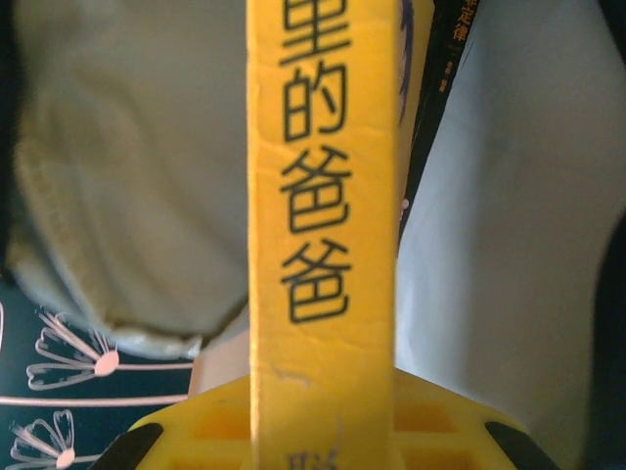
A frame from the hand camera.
Could you estimate how far the spot at pixel (531, 157) is from the camera? Tell me briefly. Looks like 20.2 centimeters.
Is the spot at pixel (287, 349) at a shallower depth than the spot at pixel (591, 66)? Write 1 for yes and 0 for no. 1
How far apart are the spot at pixel (531, 157) and the spot at pixel (591, 66) in real space, point to point? Tell me briefly. About 4.7 centimeters apart.
So how far is the spot at pixel (129, 421) from the spot at pixel (287, 349)? Tell me briefly. Approximately 69.1 centimeters.
which of the spot at pixel (342, 234) and the spot at pixel (89, 353) does the camera see from farther away
Tell me briefly. Probably the spot at pixel (89, 353).
Please tell me whether the spot at pixel (542, 133) or the spot at pixel (129, 421) is farther from the camera. Tell me briefly. The spot at pixel (129, 421) sits farther back.
How far is the spot at pixel (542, 133) away from the spot at pixel (89, 353)? Tell me briefly. It's about 66.0 centimeters.
